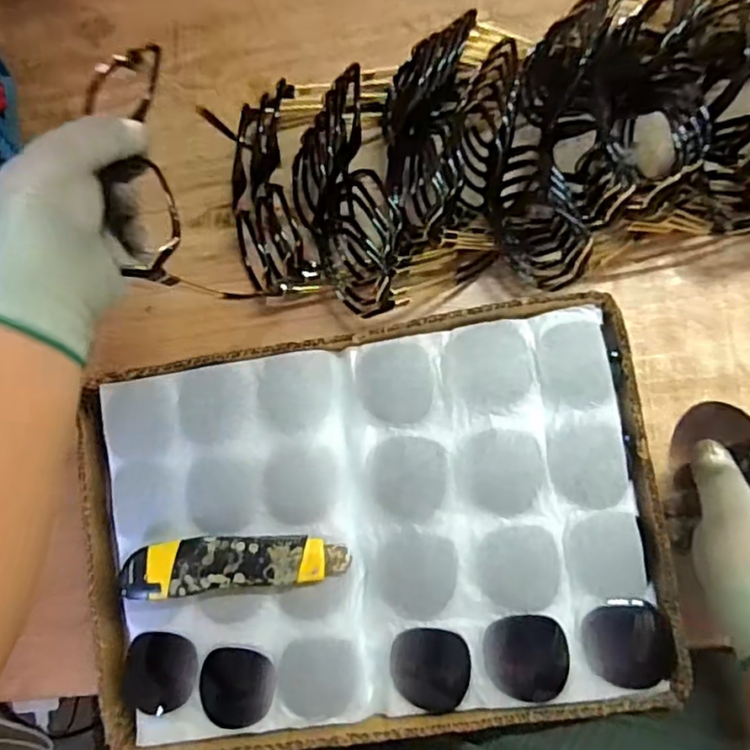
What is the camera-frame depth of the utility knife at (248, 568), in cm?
44.7
